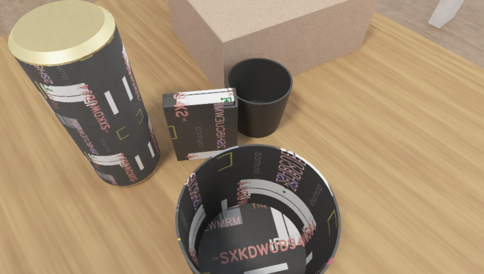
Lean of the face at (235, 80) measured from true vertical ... 5 deg
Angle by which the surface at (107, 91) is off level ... 90 deg
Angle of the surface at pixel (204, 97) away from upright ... 90 deg
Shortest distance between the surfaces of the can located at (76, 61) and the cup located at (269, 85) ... 7 cm
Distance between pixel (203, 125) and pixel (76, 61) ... 10 cm
